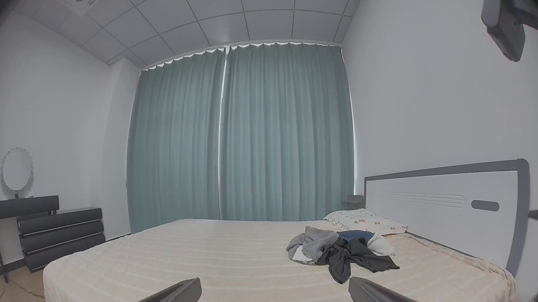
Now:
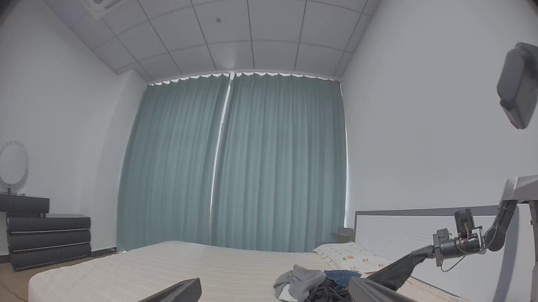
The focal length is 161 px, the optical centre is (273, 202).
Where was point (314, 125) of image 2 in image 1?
[317, 92]
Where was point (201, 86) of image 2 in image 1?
[196, 64]
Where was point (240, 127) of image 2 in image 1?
[240, 100]
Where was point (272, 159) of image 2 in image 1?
[277, 129]
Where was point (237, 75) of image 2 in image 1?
[232, 48]
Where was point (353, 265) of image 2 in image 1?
[364, 228]
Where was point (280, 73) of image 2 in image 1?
[277, 42]
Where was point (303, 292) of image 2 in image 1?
[317, 251]
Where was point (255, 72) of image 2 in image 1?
[251, 44]
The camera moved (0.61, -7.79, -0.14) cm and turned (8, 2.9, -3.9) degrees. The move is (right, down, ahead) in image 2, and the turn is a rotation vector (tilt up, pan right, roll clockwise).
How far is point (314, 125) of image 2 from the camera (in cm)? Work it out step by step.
Match in image 1: (317, 92)
Lens distortion: too large to triangulate
Depth ~ 202.7 cm
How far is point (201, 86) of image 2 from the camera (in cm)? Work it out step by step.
Match in image 1: (196, 64)
Lens distortion: too large to triangulate
Depth ~ 204.7 cm
